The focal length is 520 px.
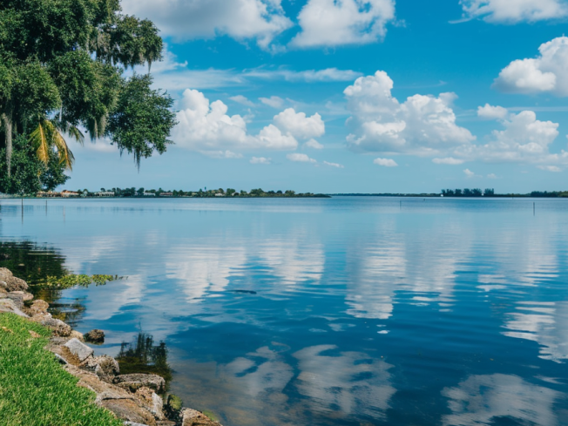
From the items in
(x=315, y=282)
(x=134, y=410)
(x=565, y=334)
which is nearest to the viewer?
(x=134, y=410)

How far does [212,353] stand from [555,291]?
15.6m

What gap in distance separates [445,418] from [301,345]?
16.5ft

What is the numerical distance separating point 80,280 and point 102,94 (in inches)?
322

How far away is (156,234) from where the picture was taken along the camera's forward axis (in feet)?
162

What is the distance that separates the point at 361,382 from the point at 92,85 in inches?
641

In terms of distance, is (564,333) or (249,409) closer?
(249,409)

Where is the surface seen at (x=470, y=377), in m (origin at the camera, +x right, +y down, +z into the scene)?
(4.02, 3.54, 11.60)

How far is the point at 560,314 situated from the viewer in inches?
701

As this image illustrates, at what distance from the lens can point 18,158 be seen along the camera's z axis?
3298 cm

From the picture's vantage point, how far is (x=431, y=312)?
17767mm

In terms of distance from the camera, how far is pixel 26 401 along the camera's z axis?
6.29 m

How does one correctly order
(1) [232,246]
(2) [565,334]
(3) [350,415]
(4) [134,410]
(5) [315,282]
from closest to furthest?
(4) [134,410], (3) [350,415], (2) [565,334], (5) [315,282], (1) [232,246]

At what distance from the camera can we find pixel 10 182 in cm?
3734

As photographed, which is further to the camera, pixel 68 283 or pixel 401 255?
pixel 401 255

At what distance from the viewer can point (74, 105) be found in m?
22.5

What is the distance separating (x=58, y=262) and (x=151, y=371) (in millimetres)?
18946

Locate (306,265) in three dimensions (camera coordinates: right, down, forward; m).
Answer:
(1.21, 2.89, 29.34)

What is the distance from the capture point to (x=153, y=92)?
1099 inches

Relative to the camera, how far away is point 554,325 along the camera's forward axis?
53.6 feet

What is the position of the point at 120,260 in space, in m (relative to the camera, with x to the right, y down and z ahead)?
(-9.68, 2.77, 30.64)

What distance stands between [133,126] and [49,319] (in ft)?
52.1

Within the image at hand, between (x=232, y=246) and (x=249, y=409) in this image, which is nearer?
(x=249, y=409)
